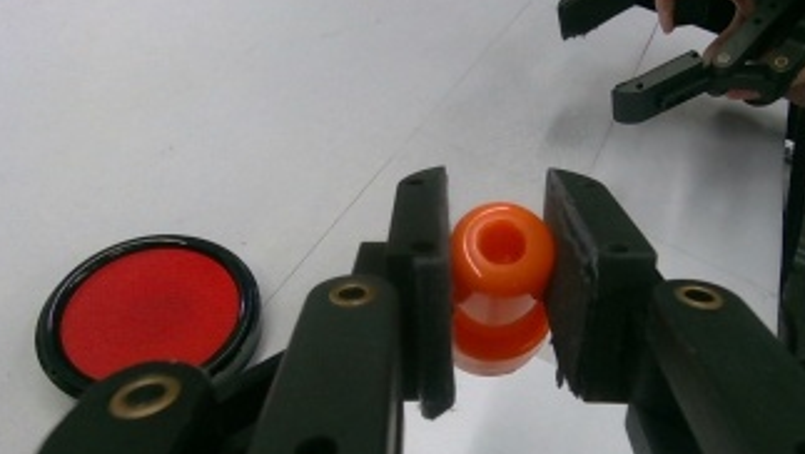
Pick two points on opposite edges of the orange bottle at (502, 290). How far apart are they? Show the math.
Physical size ≈ 3.5 cm
Opposite edges: (502, 203), (502, 372)
Apparent size = 372 - 203 = 169 px
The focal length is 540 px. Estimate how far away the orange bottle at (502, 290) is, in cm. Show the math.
Distance from the camera = focal length × physical size / apparent size = 540 × 3.5 / 169 = 11.2 cm
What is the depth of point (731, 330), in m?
0.070
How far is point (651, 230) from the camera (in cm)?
27.3
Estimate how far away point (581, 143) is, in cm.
30.6
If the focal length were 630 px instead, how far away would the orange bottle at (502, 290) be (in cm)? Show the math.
Distance from the camera = focal length × physical size / apparent size = 630 × 3.5 / 169 = 13.0 cm
